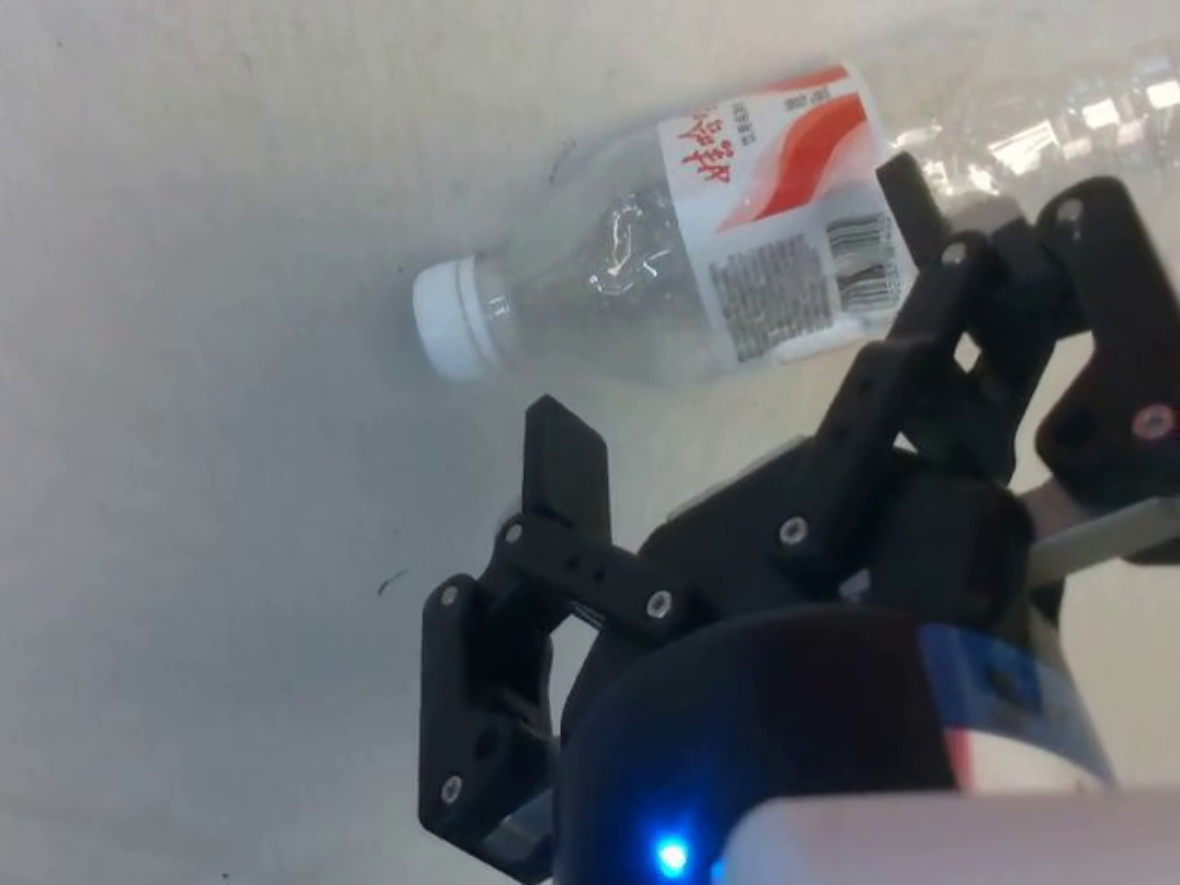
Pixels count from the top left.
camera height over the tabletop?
28.4 cm.

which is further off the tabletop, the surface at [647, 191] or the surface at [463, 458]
The surface at [647, 191].

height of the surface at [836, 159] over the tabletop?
5.3 cm.

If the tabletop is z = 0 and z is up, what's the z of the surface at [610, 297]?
4.9 cm.

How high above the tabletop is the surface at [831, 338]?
5.4 cm.

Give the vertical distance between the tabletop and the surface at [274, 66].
0.0 cm.

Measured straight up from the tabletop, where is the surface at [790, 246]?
5.9 cm.

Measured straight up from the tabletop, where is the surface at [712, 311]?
5.9 cm.

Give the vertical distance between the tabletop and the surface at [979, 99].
4.7 cm.

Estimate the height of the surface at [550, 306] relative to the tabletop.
4.2 cm.

